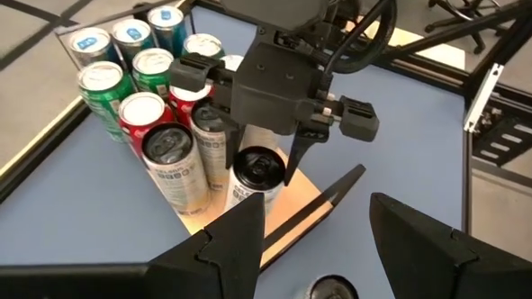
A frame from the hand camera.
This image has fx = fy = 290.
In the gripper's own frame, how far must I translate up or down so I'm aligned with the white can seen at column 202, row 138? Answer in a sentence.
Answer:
Go 4.3 centimetres down.
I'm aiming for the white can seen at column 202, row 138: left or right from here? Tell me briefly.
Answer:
Left.
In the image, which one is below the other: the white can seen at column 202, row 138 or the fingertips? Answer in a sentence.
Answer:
In the image, the fingertips are below the white can seen at column 202, row 138.
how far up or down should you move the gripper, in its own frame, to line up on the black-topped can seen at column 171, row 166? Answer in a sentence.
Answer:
Shift 6.1 centimetres down.
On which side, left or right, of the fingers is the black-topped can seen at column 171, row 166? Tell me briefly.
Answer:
left
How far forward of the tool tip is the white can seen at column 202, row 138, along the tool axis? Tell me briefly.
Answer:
23.1 centimetres more.
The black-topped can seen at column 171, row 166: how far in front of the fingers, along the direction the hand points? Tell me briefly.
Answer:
Approx. 18.8 centimetres.
